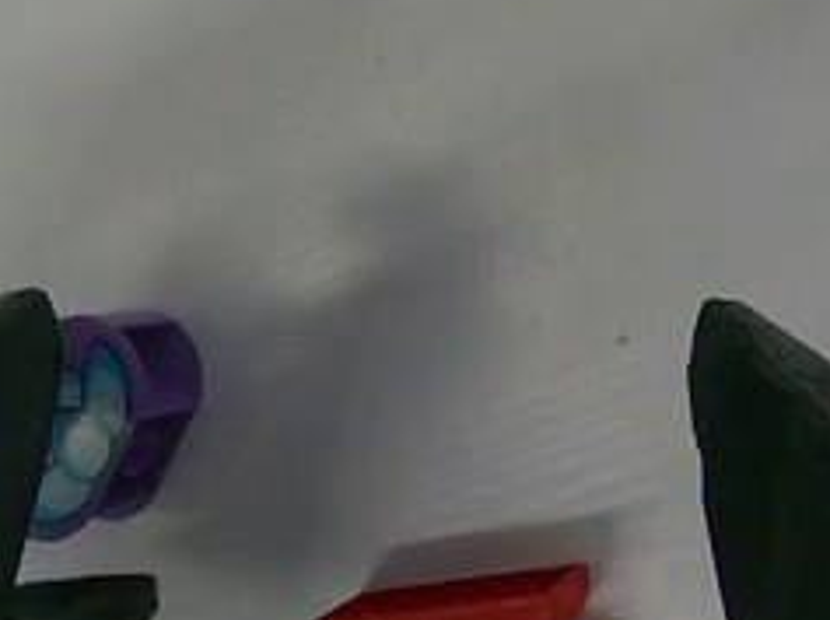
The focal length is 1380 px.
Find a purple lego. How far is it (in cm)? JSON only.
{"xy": [127, 362], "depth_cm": 35.6}
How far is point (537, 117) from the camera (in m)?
0.352
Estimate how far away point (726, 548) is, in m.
0.130
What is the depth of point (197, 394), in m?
0.381
